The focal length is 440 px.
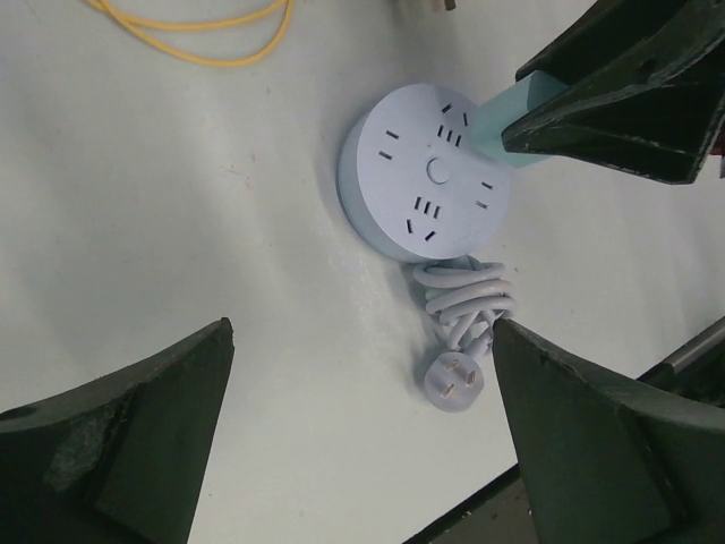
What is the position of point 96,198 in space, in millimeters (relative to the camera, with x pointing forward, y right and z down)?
(212, -130, -37)

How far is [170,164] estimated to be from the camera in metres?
0.224

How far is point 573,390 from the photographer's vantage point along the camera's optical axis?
0.089m

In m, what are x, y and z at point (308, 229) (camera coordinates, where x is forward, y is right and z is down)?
(0.254, -0.033, -0.026)

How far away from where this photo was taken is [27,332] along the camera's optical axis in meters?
0.203

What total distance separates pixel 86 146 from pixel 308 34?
0.132 m

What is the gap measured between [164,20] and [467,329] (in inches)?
9.22

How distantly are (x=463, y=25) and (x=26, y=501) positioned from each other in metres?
0.321

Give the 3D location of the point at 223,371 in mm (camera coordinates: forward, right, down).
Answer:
(140, -45, 30)

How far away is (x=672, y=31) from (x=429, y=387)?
0.675 feet

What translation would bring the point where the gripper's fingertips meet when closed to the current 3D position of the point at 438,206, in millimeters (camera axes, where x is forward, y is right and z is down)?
(100, 43, -56)

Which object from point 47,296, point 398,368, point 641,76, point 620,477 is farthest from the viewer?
point 398,368

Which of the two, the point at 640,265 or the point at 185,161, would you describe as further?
the point at 640,265

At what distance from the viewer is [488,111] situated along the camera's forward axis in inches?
8.87

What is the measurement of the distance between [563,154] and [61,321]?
25.0 centimetres

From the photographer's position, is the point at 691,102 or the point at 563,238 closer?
the point at 691,102

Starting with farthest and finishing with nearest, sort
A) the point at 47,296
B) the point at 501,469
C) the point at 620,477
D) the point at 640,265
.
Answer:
the point at 640,265
the point at 501,469
the point at 47,296
the point at 620,477

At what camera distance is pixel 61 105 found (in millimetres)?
205

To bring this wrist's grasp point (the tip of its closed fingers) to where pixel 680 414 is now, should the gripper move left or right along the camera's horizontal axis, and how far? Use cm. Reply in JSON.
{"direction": "right", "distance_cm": 5.0}

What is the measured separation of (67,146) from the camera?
0.677ft

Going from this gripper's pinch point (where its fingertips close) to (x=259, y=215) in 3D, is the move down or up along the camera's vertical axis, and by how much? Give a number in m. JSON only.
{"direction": "up", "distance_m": 0.050}

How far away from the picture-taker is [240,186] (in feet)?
0.781

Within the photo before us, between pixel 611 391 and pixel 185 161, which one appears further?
pixel 185 161

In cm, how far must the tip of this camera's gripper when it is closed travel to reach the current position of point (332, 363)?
12.1

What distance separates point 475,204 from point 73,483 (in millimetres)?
231

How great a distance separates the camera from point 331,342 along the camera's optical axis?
0.263 meters

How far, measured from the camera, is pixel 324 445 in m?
0.264
